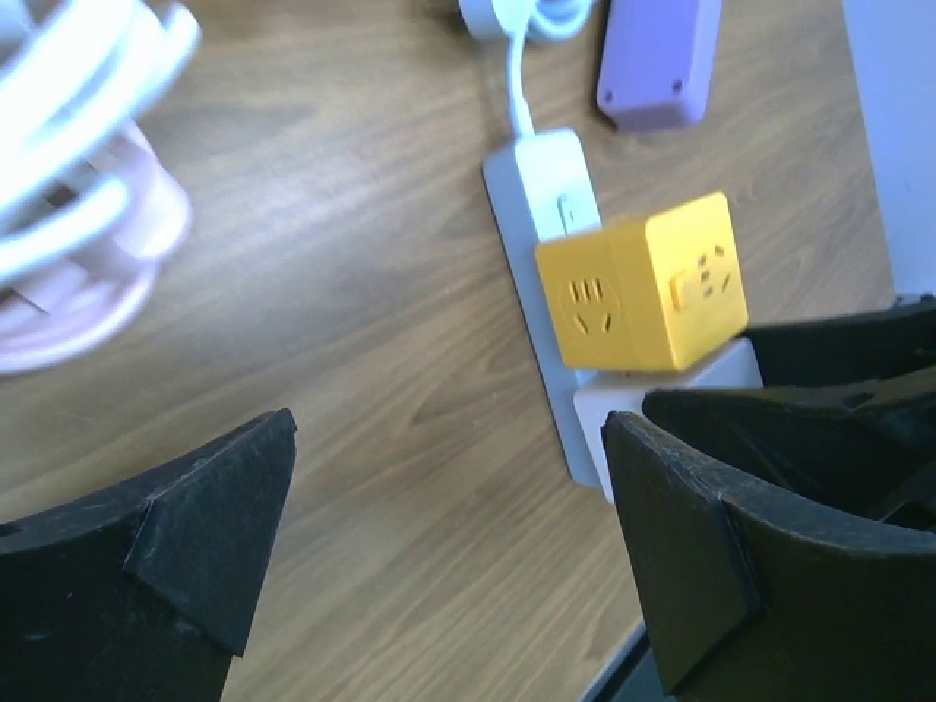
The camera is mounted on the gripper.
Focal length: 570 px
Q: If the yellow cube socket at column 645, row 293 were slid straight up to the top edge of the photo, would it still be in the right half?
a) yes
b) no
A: a
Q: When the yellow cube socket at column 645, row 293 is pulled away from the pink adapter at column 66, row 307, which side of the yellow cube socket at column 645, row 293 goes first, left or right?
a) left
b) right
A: b
